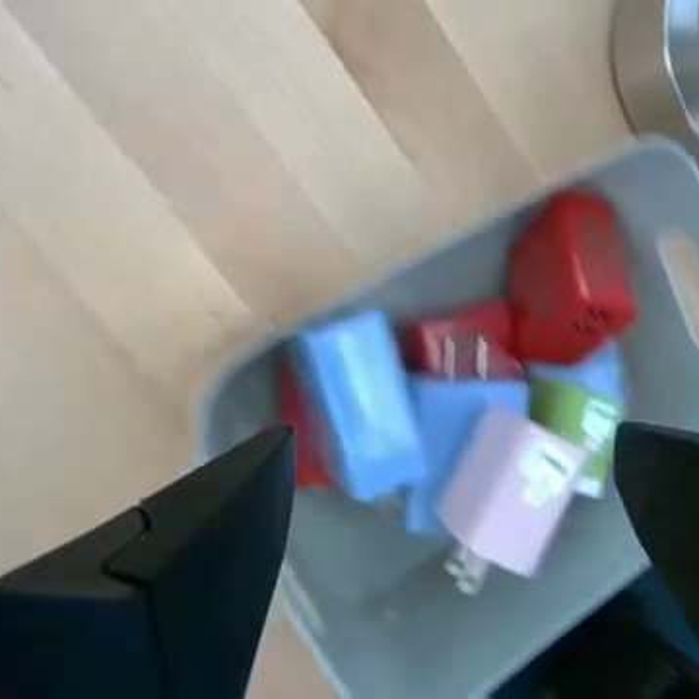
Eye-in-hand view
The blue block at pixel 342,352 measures 32 mm across.
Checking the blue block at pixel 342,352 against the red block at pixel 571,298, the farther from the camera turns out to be the red block.
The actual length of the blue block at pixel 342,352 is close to 61 mm.
